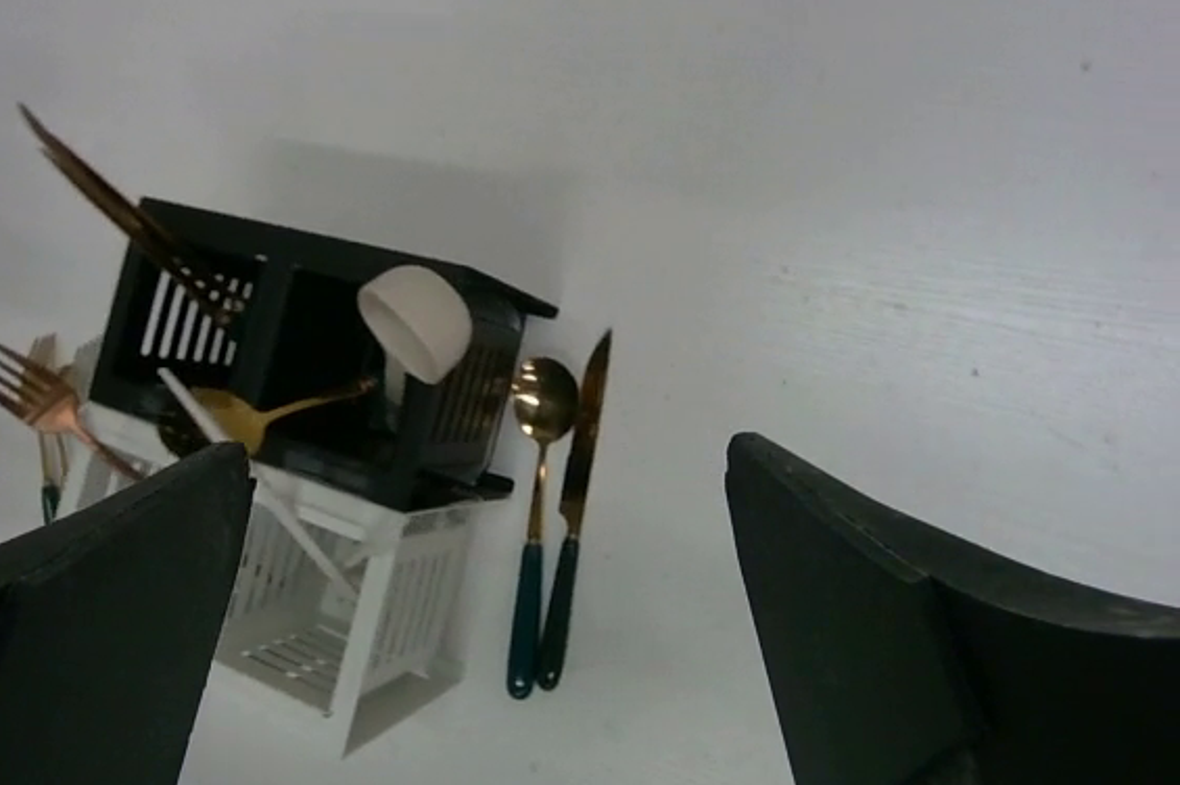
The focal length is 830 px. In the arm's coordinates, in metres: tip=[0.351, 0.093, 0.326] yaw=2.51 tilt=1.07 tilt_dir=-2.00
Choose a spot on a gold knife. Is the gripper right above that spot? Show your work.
Gold knife: pixel (598, 372)
Where the gripper would land: (710, 470)
Error right in the image: about -0.058 m
Error up in the image: about 0.054 m
Image right, in the arm's axes = (cos(yaw), sin(yaw)) = (cos(2.51), sin(2.51)) = (-0.807, 0.590)
Image up, in the arm's axes = (-sin(yaw), cos(yaw)) = (-0.590, -0.807)
Move = error right * image right + error up * image up = -0.058 * (-0.807, 0.590) + 0.054 * (-0.590, -0.807) = (0.015, -0.078) m
Target = tip + move = (0.351, 0.093) + (0.015, -0.078) = (0.366, 0.015) m
Distance to move = sqrt(0.015^2 + (-0.078)^2) = 0.079 m
Lined up (within 0.02 m)? 0.079 >= 0.02, so no
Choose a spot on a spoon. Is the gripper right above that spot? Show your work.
Spoon: pixel (546, 399)
Where the gripper would land: (710, 470)
Error right in the image: about -0.085 m
Error up in the image: about 0.040 m
Image right, in the arm's axes = (cos(yaw), sin(yaw)) = (cos(2.51), sin(2.51)) = (-0.807, 0.590)
Image up, in the arm's axes = (-sin(yaw), cos(yaw)) = (-0.590, -0.807)
Move = error right * image right + error up * image up = -0.085 * (-0.807, 0.590) + 0.040 * (-0.590, -0.807) = (0.045, -0.082) m
Target = tip + move = (0.351, 0.093) + (0.045, -0.082) = (0.396, 0.011) m
Distance to move = sqrt(0.045^2 + (-0.082)^2) = 0.094 m
Lined up (within 0.02 m)? 0.094 >= 0.02, so no
